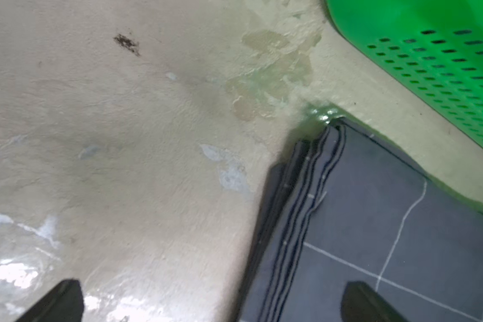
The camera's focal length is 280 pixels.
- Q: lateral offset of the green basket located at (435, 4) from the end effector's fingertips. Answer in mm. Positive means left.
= -82
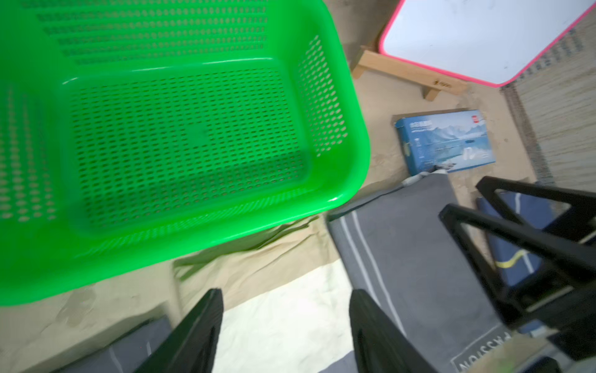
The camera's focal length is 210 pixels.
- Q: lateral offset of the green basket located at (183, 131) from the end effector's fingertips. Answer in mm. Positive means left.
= 139
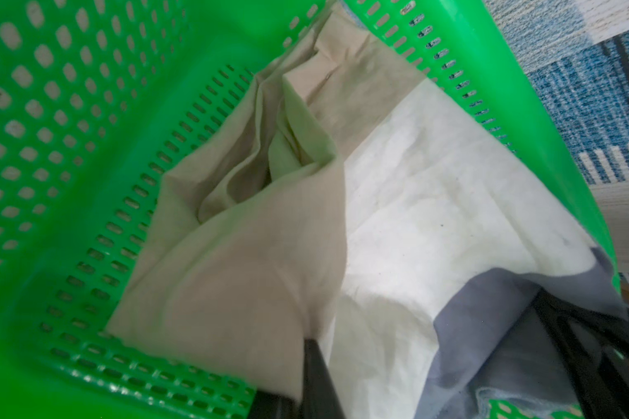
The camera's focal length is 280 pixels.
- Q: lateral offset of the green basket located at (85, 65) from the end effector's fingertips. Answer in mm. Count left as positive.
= 77
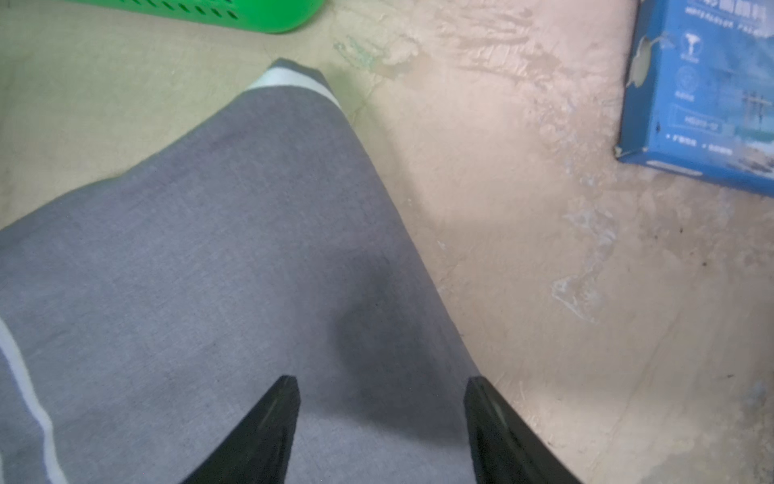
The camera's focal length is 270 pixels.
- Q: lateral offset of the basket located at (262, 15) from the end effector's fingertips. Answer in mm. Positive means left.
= 58
